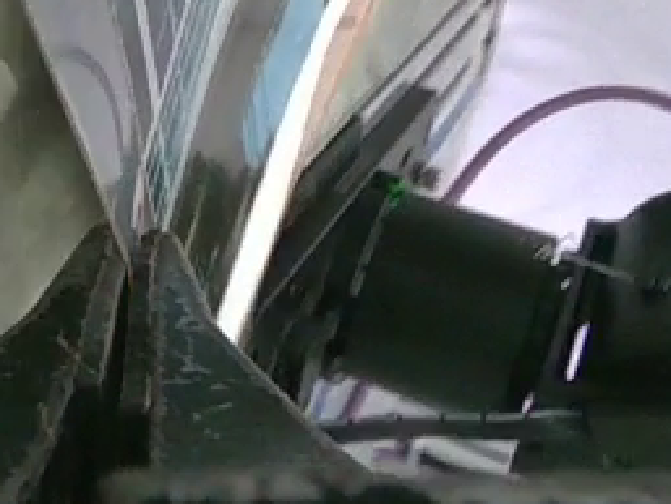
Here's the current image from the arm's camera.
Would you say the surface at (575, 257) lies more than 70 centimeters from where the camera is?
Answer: nope
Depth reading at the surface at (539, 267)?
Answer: 33.9 centimeters
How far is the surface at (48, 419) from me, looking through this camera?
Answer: 8.3 centimeters
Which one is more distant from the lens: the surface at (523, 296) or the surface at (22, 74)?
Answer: the surface at (523, 296)
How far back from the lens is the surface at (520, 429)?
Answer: 32.2 centimeters
